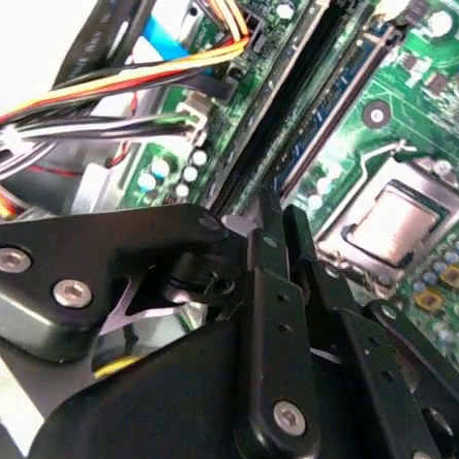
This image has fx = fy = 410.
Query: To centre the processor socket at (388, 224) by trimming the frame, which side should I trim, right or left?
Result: left
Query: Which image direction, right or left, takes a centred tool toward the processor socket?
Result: right
